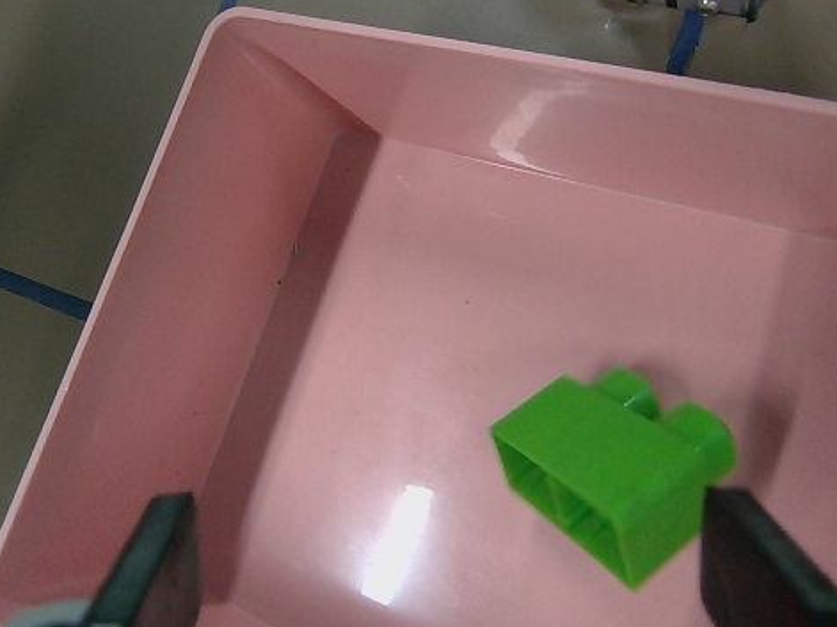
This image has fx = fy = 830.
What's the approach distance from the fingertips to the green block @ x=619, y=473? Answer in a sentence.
The forward offset of the green block @ x=619, y=473 from the gripper's fingertips along the gripper's pointing direction is 4.1 inches.
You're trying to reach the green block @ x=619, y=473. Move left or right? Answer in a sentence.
To bring the tool in line with the green block @ x=619, y=473, nudge it right.
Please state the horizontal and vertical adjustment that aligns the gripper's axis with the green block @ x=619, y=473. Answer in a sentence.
To center the green block @ x=619, y=473 on the tool axis, the gripper moves 2.5 inches to the right and 1.5 inches down.
